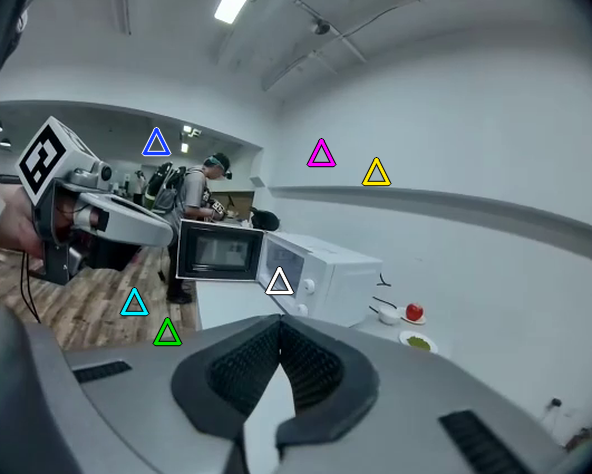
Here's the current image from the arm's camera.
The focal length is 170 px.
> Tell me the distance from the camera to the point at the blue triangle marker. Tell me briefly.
Depth: 12.1 feet.
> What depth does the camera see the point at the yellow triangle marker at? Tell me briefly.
About 4.5 feet from the camera.
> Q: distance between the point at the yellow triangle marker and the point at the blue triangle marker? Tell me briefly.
My estimate is 19.3 feet.
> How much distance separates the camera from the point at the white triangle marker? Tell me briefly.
About 2.4 feet from the camera.
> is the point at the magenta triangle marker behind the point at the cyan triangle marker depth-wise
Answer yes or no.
Yes.
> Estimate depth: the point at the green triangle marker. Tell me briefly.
Close to 3.5 feet.
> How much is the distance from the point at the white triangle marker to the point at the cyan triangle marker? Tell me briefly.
Around 5.5 feet, point to point.
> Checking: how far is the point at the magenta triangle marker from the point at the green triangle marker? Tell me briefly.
Roughly 7.9 feet in a straight line.
